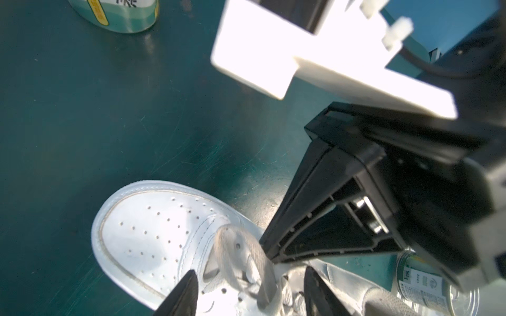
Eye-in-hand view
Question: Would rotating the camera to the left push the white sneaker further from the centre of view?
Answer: no

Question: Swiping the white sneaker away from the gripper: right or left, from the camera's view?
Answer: left

